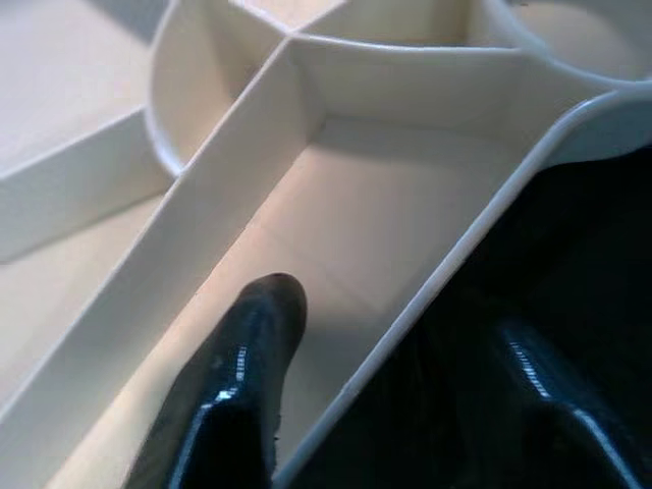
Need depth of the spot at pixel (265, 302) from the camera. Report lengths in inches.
3.1in
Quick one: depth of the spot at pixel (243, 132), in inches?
4.7in
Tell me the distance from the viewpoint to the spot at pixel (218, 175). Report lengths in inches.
4.6in
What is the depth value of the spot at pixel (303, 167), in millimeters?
131mm
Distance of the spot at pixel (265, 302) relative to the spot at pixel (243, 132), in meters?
0.060m
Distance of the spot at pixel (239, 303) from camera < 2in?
no
